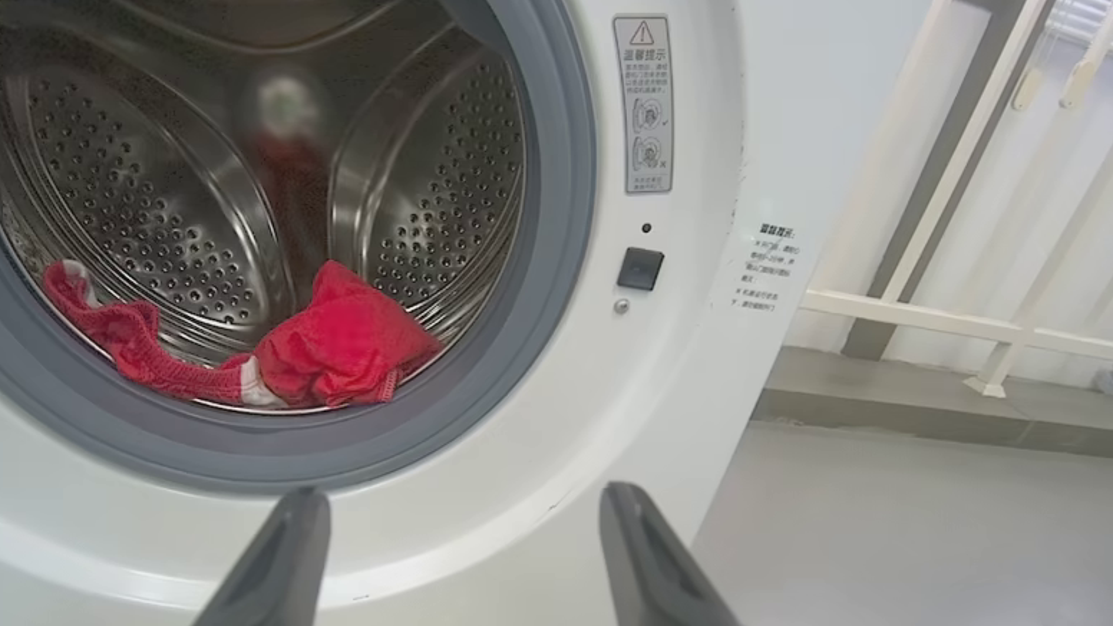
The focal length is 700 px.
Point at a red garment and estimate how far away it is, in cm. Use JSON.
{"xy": [337, 355], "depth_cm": 44.6}
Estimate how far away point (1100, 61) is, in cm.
123.0
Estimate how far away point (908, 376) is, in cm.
151.4
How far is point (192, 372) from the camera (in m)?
0.447
